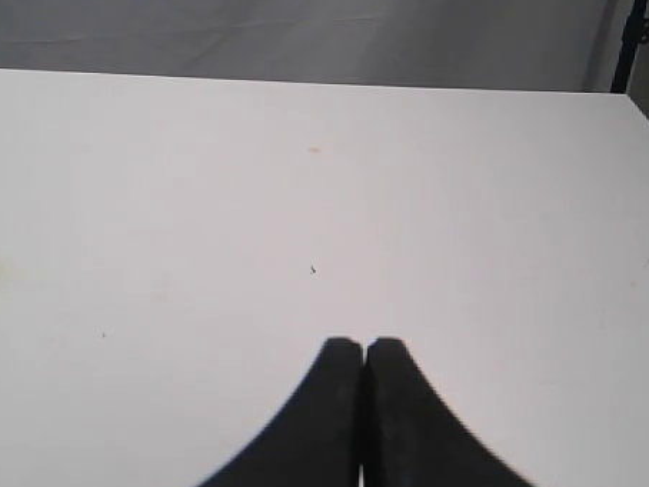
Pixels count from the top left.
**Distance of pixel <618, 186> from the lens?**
Its depth is about 545 mm.

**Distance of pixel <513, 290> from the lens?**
Its depth is about 434 mm.

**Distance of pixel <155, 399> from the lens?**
Its depth is about 353 mm.

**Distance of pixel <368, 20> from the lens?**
Its depth is about 1189 mm.

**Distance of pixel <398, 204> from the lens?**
Its depth is about 510 mm.

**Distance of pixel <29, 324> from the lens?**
Its depth is about 393 mm.

